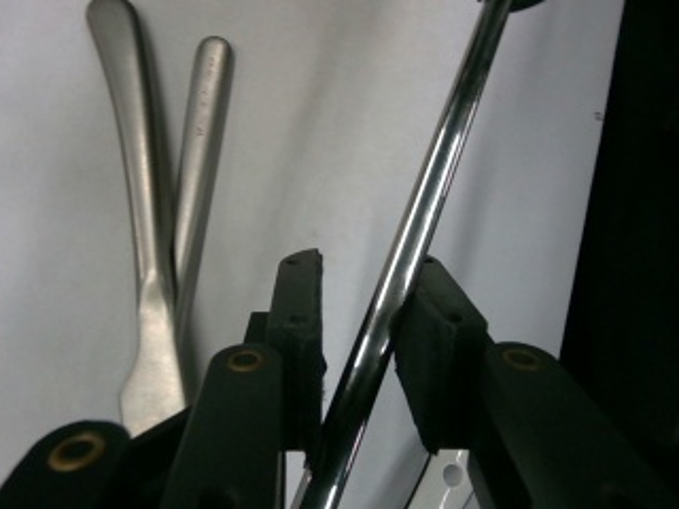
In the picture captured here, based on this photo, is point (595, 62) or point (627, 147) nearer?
point (595, 62)

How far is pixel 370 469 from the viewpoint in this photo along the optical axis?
5.82 inches

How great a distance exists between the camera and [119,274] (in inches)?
6.04

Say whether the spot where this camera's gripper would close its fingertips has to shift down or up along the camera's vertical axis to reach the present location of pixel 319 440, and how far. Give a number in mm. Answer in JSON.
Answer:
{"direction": "down", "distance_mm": 24}

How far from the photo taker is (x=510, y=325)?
0.508 feet

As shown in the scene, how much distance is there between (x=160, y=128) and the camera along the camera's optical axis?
0.160 m

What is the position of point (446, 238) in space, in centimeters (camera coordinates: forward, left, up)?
(15.8, -3.6, 0.5)

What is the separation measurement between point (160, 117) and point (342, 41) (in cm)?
7.1

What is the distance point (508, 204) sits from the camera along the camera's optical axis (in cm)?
16.0

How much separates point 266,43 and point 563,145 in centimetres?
11.1

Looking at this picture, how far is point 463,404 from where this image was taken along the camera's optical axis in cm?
7.7

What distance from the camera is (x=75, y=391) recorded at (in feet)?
0.487

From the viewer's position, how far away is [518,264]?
157 mm

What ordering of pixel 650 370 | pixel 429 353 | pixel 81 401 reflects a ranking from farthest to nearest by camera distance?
pixel 650 370
pixel 81 401
pixel 429 353

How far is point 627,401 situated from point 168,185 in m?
0.214

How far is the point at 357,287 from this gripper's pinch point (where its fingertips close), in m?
0.041

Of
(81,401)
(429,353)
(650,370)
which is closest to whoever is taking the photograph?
(429,353)

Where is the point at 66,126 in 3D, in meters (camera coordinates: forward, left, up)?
(0.159, 0.098, 0.046)

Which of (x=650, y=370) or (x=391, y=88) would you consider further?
(x=650, y=370)

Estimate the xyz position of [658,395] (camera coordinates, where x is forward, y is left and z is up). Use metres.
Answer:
(0.210, -0.142, -0.063)

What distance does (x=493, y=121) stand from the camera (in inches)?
6.42

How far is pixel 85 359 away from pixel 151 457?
108 mm

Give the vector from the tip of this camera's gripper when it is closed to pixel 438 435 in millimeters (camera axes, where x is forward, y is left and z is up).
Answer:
(-36, -12, -23)

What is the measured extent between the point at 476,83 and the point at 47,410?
0.160m

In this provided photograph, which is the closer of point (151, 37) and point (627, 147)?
point (151, 37)

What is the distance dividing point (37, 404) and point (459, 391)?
142 mm

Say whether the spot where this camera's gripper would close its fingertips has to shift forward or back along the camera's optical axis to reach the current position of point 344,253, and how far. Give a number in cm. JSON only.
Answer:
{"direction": "forward", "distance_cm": 4.2}
